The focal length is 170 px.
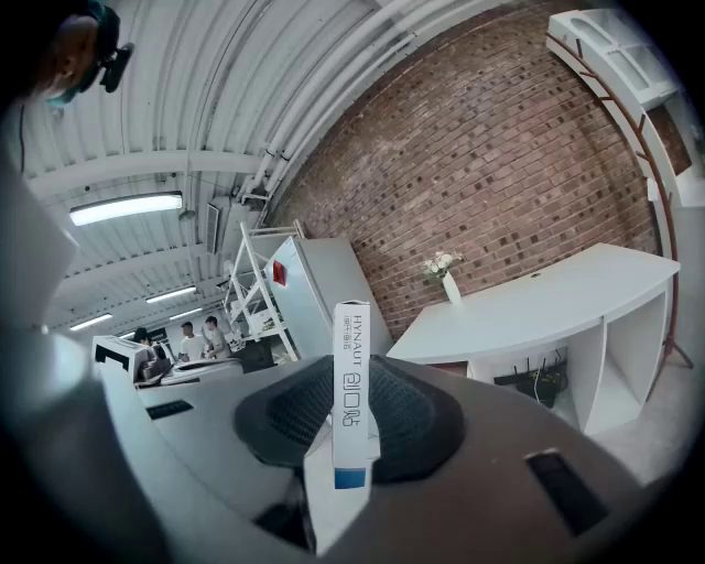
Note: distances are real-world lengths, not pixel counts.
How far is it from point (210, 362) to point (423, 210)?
1.226 meters

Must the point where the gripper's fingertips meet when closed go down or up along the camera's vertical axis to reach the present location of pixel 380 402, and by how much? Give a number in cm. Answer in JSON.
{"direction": "down", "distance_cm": 2.1}

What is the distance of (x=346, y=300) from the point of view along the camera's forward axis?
1126 millimetres

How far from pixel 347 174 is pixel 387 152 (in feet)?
1.310

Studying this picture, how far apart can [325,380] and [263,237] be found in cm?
170.2

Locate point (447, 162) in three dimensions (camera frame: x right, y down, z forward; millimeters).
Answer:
(610, -739, 848)

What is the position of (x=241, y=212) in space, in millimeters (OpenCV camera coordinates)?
(-1504, -911, 1953)

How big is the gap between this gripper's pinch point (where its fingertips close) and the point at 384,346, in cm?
127.1

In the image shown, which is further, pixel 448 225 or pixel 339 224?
pixel 339 224

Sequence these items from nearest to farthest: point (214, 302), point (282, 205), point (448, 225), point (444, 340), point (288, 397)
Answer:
point (288, 397) → point (444, 340) → point (448, 225) → point (282, 205) → point (214, 302)

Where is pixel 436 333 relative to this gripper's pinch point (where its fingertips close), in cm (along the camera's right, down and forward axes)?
(40.9, 20.6, 61.2)

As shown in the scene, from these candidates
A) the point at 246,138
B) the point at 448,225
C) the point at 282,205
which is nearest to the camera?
the point at 448,225

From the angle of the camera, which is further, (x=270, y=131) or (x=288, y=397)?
(x=270, y=131)

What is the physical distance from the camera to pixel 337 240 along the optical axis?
4.198ft

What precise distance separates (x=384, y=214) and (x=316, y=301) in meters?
0.811

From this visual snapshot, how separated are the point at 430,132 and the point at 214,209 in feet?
7.964

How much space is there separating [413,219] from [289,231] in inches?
51.40

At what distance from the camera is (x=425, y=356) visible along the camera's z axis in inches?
22.88

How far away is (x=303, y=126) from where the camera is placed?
1166mm

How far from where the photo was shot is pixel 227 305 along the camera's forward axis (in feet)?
10.585

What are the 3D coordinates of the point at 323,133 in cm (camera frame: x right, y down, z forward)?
(-29.0, -147.7, 137.4)

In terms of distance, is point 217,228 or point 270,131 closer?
point 270,131

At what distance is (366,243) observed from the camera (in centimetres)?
137.1

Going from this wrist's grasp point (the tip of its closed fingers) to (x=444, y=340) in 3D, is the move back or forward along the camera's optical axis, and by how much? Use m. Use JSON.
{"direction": "forward", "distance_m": 0.515}

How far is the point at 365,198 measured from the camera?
1.279 m

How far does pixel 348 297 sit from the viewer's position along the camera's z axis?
114.7cm

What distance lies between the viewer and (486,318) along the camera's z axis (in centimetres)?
60.4
